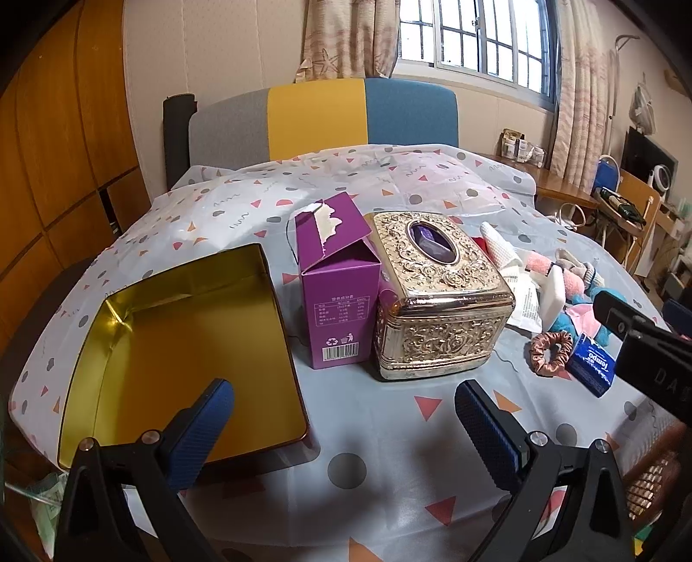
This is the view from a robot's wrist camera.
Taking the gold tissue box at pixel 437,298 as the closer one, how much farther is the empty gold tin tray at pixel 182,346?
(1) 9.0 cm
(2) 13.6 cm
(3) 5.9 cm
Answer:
1
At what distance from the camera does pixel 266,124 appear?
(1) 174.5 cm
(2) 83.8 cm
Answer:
2
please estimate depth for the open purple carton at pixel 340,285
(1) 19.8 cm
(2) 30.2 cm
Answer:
1
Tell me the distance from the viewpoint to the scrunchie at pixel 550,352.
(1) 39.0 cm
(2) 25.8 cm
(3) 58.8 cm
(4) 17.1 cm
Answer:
2
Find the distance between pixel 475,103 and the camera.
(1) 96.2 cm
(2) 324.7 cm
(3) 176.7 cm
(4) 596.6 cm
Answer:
1
